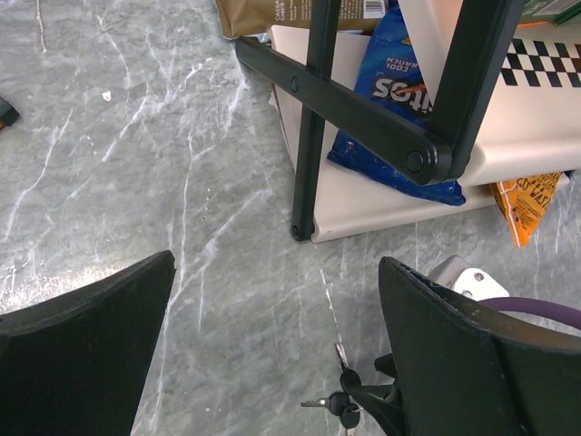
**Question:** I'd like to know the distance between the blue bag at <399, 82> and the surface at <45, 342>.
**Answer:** around 42.3 centimetres

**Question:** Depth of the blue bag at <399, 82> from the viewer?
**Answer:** around 40.9 centimetres

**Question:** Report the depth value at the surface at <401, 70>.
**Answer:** around 41.4 centimetres

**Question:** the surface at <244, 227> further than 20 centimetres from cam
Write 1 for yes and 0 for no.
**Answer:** 1

